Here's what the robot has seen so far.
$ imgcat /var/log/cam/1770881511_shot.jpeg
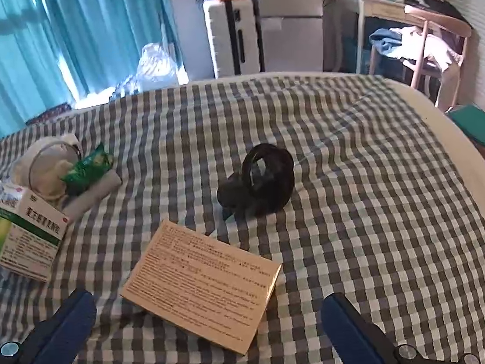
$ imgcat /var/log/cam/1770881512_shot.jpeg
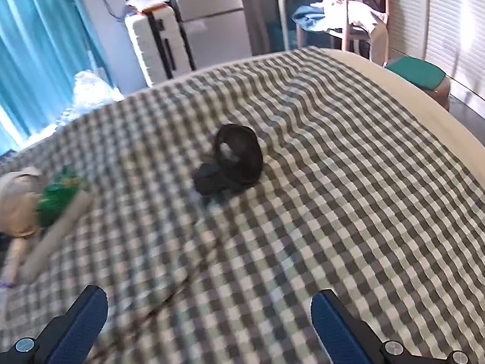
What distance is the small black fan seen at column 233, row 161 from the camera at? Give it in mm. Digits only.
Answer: 237
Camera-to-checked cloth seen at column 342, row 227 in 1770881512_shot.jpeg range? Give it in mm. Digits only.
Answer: 212
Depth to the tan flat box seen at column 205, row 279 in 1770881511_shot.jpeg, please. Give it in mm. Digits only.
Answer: 193
